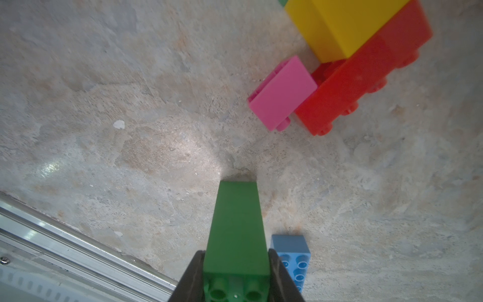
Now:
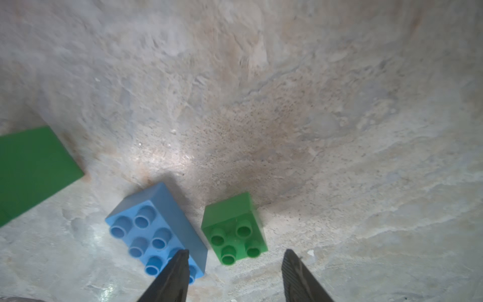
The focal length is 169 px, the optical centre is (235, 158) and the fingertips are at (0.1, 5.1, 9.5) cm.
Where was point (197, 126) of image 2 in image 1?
[347, 221]
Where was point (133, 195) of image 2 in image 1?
[281, 236]
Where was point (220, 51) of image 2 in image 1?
[387, 198]
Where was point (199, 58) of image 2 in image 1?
[375, 196]
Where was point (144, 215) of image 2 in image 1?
[306, 262]
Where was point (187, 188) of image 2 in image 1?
[313, 245]
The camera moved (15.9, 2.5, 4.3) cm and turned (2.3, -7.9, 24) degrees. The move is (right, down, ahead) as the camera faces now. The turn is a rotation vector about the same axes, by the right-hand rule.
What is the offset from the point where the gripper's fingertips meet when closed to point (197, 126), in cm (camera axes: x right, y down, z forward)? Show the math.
In image 1: (347, 221)
Lens distortion: small
Without the rotation = (347, 221) rotated by (-2.3, 7.9, -24) degrees = (406, 173)
Parallax in x = 406 − 197 = 209 px
Pixels from centre = 406 − 235 = 171 px
Depth = (focal length × move right − pixels from centre × move ahead) / parallax = (169 × 15.9 − 171 × 4.3) / 209 = (2687.1 − 735.3) / 209 = 1951.8 / 209 = 9.3 cm
Right of the camera ≈ -2.1 cm
Down from the camera ≈ -1.6 cm
Offset = (right, down, depth) − fingertips = (-2.1, -1.6, 9.3) − (0.1, 5.1, 9.5) = (-2.2, -6.7, -0.2) cm
Between the fingers? no
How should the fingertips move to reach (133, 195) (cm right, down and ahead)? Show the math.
In image 1: (281, 236)
Lens distortion: small
Without the rotation = (281, 236) rotated by (-2.3, 7.9, -24) degrees = (340, 217)
Parallax in x = 340 − 133 = 207 px
Pixels from centre = 340 − 235 = 105 px
Depth = (focal length × move right − pixels from centre × move ahead) / parallax = (169 × 15.9 − 105 × 4.3) / 207 = (2687.1 − 451.5) / 207 = 2235.6 / 207 = 10.8 cm
Right of the camera ≈ -6.5 cm
Down from the camera ≈ 2.2 cm
Offset = (right, down, depth) − fingertips = (-6.5, 2.2, 10.8) − (0.1, 5.1, 9.5) = (-6.6, -2.9, 1.3) cm
Between the fingers? no
